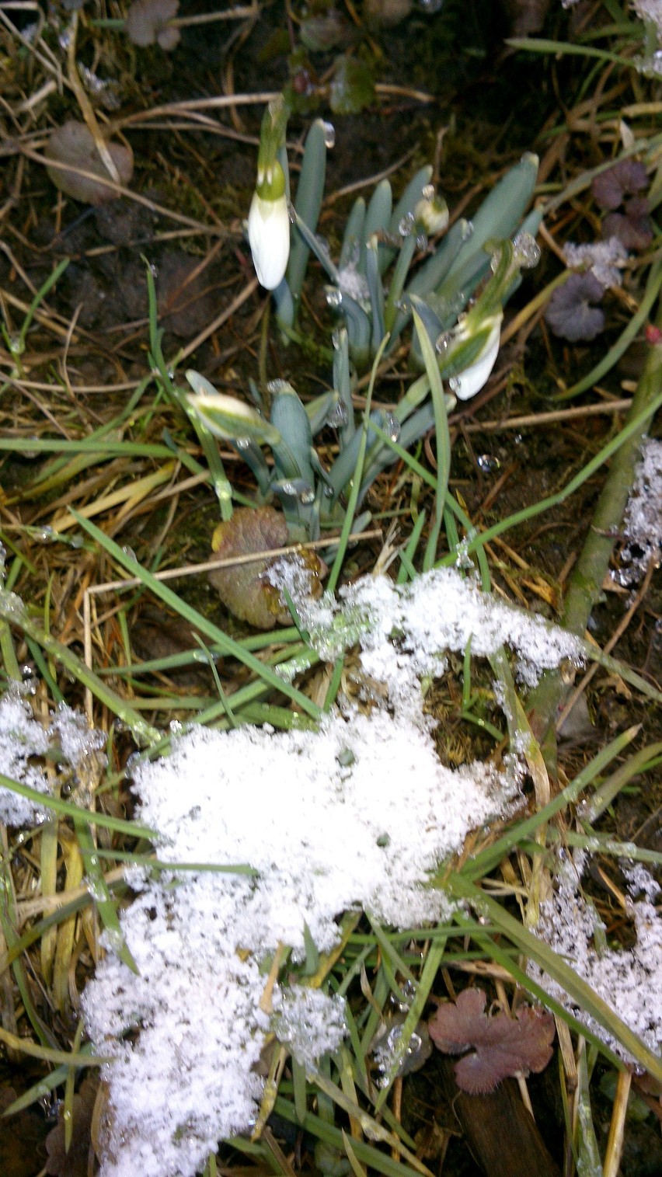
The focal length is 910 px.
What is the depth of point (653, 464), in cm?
20.2
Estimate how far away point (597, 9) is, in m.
0.216
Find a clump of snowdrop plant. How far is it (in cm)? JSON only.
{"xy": [392, 255], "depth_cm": 19.7}
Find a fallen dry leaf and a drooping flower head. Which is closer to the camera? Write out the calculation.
Fallen dry leaf: at (256, 573), depth ≈ 18.8 cm
Drooping flower head: at (270, 201), depth ≈ 16.2 cm
Comparison: 16.2 < 18.8
Closer to the camera: drooping flower head
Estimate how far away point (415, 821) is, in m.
0.180
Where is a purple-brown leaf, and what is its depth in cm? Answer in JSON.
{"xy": [490, 1041], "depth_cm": 17.3}
